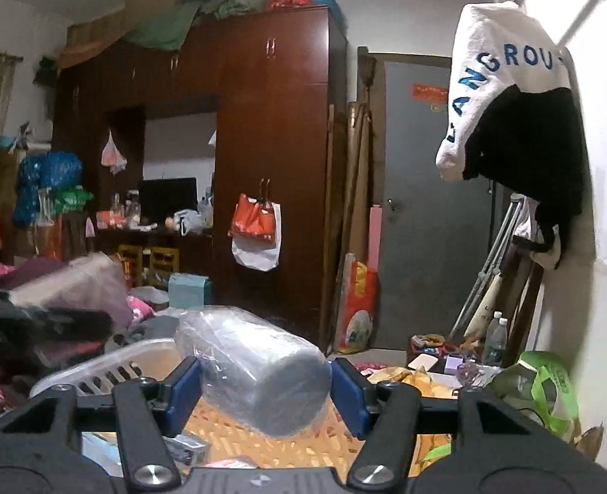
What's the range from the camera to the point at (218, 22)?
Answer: It's roughly 229.4 cm from the lens.
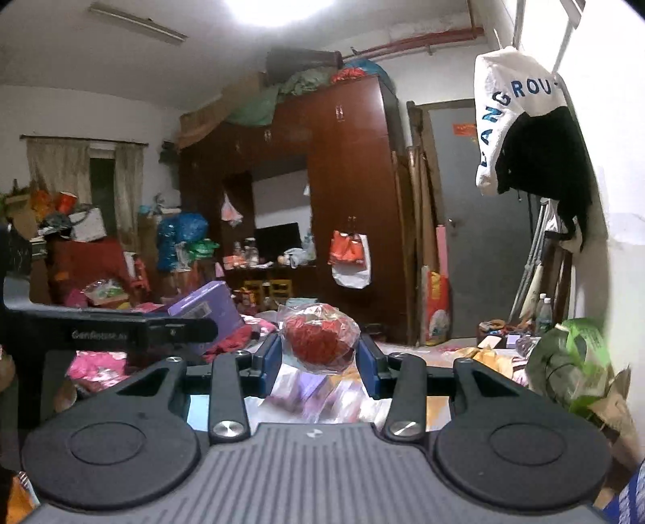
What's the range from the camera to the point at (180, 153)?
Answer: It's roughly 334.0 cm from the lens.
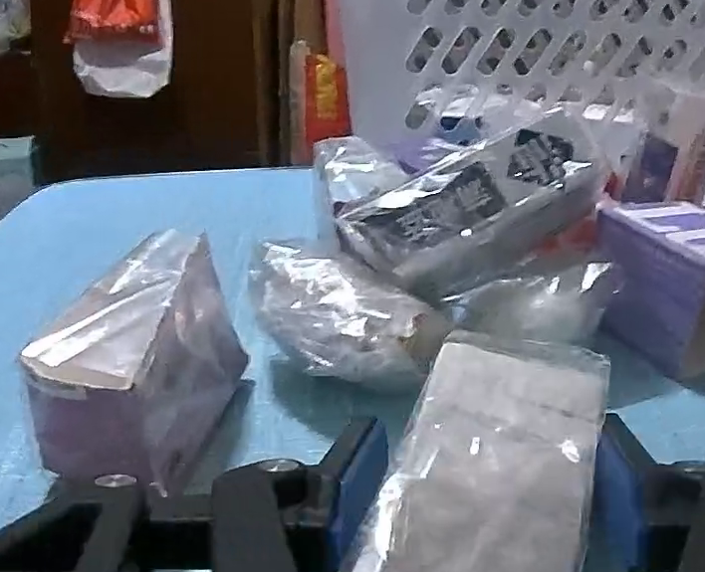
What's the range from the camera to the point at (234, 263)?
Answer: It's roughly 30.4 cm from the lens.
